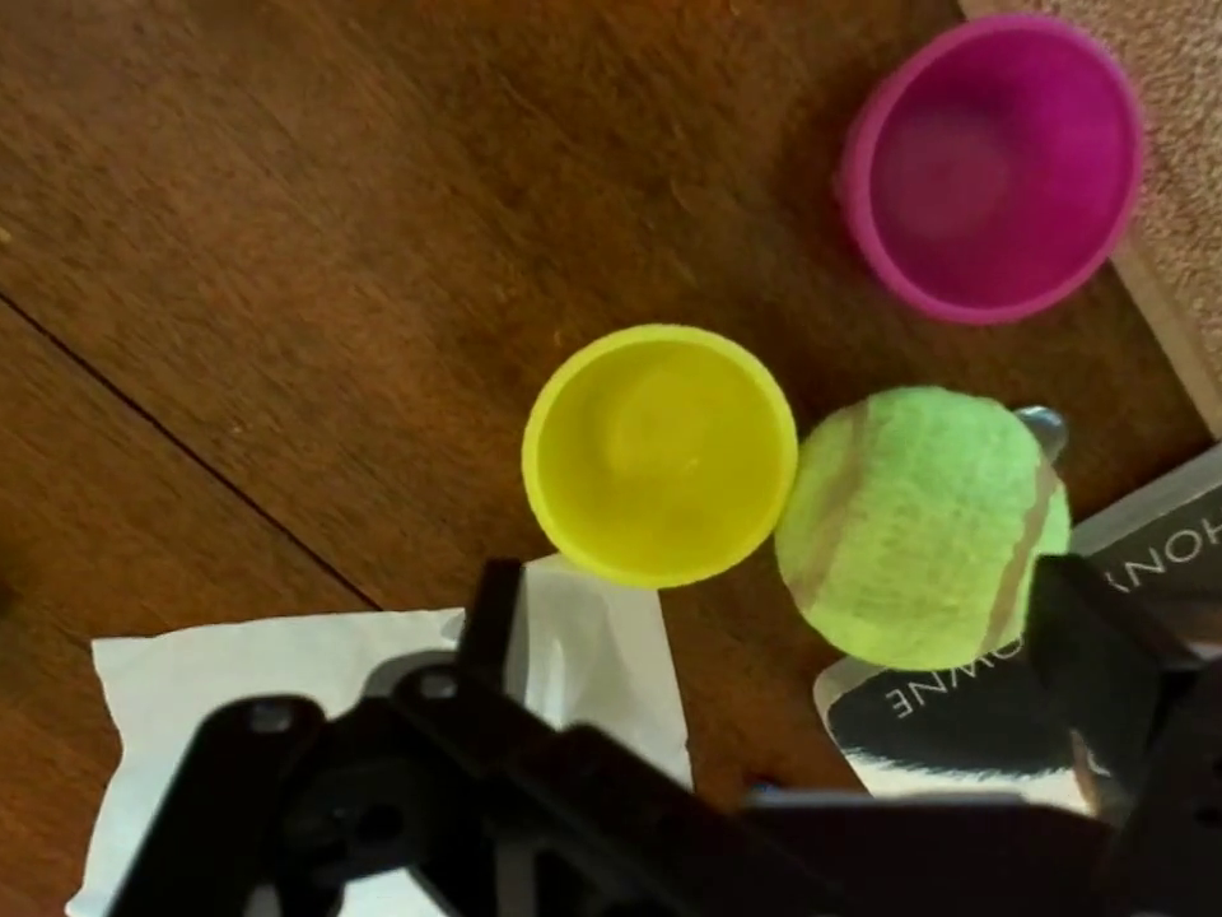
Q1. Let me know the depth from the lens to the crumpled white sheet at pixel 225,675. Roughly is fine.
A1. approx. 25cm

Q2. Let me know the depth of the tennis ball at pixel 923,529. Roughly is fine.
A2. approx. 18cm

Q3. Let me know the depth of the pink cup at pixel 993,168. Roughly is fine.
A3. approx. 21cm

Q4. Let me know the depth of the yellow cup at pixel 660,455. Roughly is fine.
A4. approx. 23cm

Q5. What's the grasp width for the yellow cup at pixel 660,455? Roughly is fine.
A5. approx. 6cm

